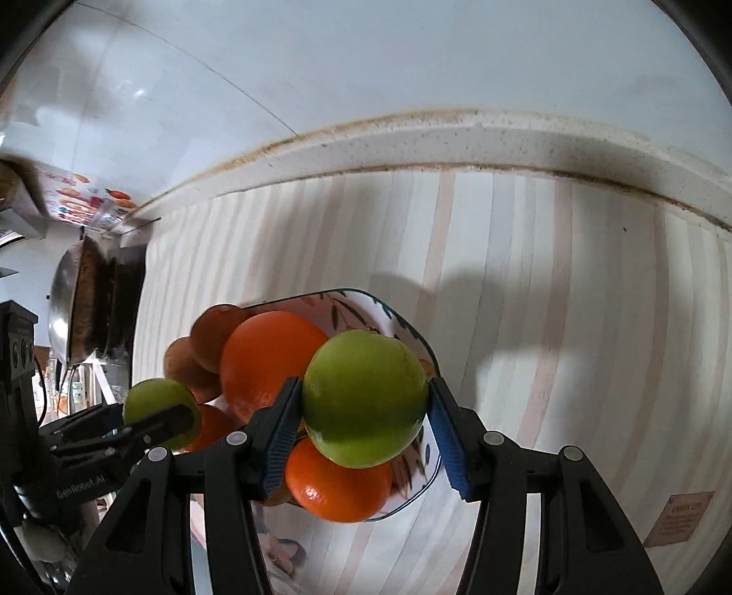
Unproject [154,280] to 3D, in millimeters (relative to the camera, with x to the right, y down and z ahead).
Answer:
(-379, -56, 408)

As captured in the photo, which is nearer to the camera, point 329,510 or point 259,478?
point 259,478

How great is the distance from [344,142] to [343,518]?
0.251m

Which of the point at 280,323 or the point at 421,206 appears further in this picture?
the point at 421,206

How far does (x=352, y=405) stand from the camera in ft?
0.315

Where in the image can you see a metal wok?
(73, 307)

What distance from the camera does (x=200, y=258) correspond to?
0.326m

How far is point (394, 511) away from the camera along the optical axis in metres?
0.141

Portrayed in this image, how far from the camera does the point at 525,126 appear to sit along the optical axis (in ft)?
0.398

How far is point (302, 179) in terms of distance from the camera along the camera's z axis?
10.05 inches

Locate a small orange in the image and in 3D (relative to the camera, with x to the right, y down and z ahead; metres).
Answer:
(339, 485), at (-0.012, 0.088, 0.123)

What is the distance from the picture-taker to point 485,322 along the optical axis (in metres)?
0.162

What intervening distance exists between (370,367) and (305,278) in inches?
5.90

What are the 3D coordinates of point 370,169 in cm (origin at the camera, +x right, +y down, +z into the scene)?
(0.6, -11.9, 21.6)

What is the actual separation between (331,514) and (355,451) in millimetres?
66

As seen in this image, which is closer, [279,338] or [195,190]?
[279,338]

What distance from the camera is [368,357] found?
0.337 ft

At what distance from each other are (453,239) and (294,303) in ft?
0.390

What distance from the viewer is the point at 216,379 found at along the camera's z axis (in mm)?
220
